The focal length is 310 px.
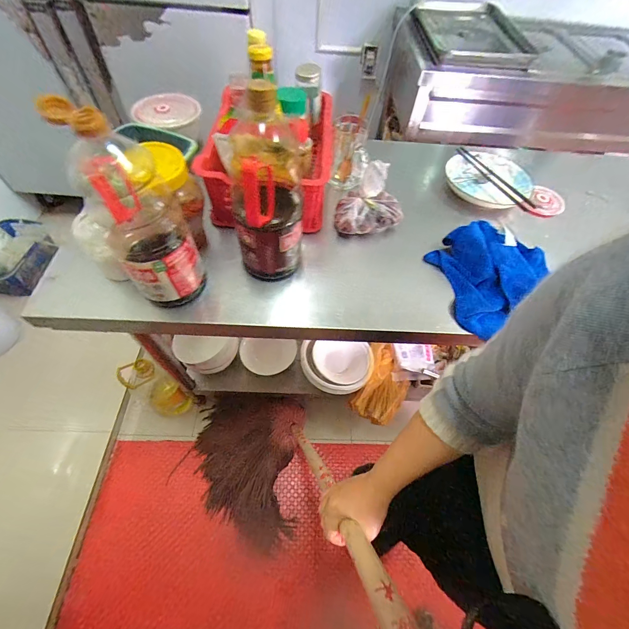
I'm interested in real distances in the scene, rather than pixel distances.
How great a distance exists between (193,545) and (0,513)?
0.751 meters

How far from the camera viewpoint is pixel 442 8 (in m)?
1.491

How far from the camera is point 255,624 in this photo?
2.985 ft

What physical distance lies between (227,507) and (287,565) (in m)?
0.261

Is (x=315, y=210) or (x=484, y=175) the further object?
(x=484, y=175)

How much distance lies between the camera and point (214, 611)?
0.921 meters

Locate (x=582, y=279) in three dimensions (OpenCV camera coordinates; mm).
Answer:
(156, -20, 181)

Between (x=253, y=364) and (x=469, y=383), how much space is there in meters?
0.814

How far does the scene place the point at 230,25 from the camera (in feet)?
2.838

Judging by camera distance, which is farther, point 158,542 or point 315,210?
point 158,542

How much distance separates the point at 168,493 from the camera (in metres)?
1.089

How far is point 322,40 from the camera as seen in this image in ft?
6.285

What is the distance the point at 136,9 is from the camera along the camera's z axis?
87.1 cm

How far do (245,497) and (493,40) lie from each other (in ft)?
7.211

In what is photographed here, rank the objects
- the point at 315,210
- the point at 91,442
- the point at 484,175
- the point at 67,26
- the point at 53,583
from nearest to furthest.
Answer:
the point at 315,210
the point at 484,175
the point at 67,26
the point at 53,583
the point at 91,442

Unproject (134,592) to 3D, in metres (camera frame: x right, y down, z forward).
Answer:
(-0.548, 0.845, 0.945)

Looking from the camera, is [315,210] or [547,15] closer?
[315,210]

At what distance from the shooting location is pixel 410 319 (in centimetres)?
56.6

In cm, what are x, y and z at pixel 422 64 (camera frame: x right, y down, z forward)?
(40.7, -94.3, 117.5)

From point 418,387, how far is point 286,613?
0.800 meters

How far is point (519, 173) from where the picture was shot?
2.529 ft

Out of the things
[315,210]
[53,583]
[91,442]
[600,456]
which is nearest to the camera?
[600,456]

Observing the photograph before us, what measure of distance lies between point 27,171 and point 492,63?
1.955 m
